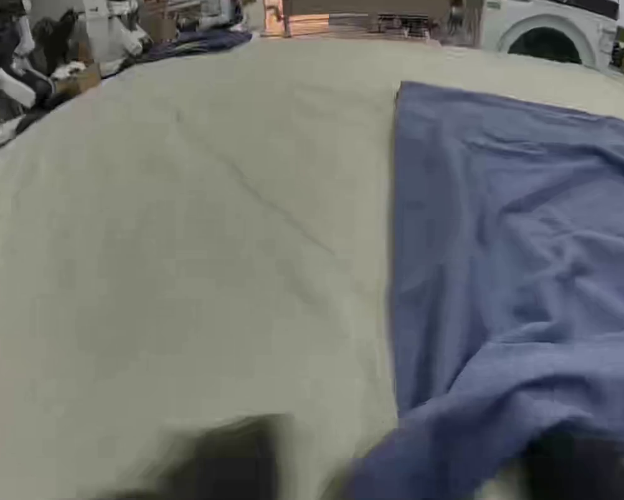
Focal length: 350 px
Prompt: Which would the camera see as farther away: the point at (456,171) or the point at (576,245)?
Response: point at (456,171)

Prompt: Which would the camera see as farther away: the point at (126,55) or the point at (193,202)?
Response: point at (126,55)

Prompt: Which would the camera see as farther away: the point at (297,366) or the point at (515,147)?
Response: point at (515,147)

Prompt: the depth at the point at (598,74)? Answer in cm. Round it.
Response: 67

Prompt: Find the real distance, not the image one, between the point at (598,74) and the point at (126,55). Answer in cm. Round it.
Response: 380

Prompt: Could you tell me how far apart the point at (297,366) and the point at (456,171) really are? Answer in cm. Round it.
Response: 19

